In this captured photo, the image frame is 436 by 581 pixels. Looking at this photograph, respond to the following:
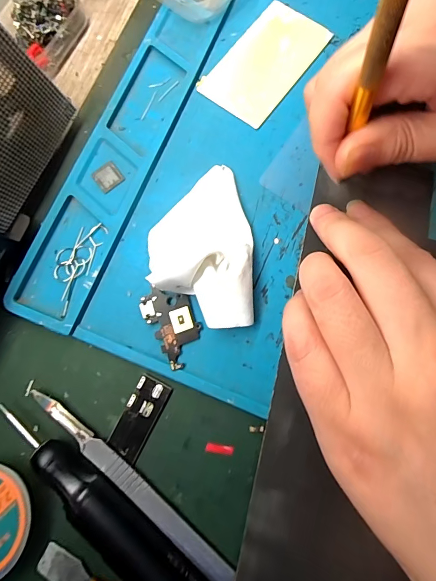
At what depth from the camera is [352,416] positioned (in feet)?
0.39

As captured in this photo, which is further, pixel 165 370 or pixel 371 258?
pixel 165 370

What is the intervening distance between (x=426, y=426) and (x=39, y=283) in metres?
0.18

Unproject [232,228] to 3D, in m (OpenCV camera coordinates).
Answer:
(0.008, -0.033, 0.174)

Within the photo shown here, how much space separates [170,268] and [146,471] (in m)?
0.09

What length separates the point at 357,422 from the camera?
118 mm

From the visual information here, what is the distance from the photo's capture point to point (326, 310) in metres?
0.12

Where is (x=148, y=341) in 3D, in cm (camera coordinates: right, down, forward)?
(-3.3, 2.2, 18.3)

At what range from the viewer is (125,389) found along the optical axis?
184mm

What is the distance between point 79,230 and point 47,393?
0.265 feet

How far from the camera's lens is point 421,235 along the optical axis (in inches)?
6.61

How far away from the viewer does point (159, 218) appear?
18.5 cm

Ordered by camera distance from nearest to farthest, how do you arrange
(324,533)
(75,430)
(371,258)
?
(371,258) → (324,533) → (75,430)

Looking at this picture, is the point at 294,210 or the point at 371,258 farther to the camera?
the point at 294,210

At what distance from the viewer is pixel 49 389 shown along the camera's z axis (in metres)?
0.19

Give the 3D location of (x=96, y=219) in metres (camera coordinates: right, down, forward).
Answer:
(-0.064, -0.040, 0.191)

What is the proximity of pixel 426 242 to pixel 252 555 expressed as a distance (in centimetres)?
16.1

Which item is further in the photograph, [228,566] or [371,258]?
[228,566]

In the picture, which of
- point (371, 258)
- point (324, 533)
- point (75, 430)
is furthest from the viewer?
point (75, 430)

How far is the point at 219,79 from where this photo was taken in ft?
0.61

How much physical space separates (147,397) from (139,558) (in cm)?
5.8

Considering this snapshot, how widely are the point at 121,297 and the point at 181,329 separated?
0.04m

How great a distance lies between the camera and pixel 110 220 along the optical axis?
188mm
